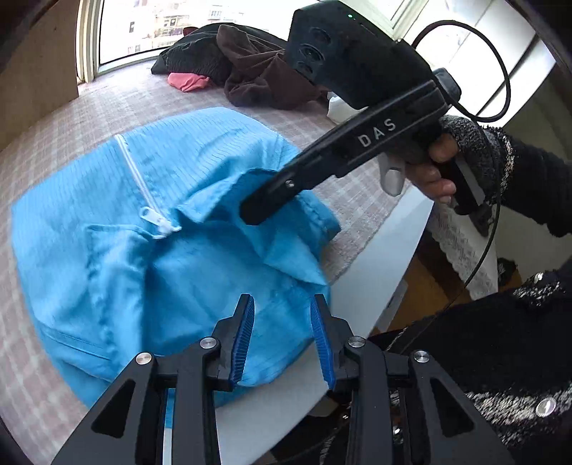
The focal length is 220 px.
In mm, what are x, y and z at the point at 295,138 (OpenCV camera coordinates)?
(18, -161, 317)

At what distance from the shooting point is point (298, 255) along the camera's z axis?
0.568 ft

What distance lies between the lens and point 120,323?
11.7 centimetres

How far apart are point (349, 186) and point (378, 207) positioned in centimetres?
5.6

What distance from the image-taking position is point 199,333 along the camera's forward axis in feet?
0.450

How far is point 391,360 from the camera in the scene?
0.070m

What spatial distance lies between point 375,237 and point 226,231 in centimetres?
20.3

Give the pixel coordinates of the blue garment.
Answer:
[143,250]

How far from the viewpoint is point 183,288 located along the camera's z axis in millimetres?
143

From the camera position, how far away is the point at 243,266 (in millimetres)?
170

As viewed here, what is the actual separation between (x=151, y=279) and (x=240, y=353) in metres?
0.098

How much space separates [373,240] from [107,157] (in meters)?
0.331

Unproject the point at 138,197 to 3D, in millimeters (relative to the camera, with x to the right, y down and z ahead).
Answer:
(-125, -39, 158)

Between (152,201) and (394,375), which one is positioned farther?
(152,201)

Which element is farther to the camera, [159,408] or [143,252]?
[143,252]

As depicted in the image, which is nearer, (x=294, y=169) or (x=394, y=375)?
(x=394, y=375)

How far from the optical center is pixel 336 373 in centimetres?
6.6

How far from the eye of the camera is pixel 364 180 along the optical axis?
0.334 meters
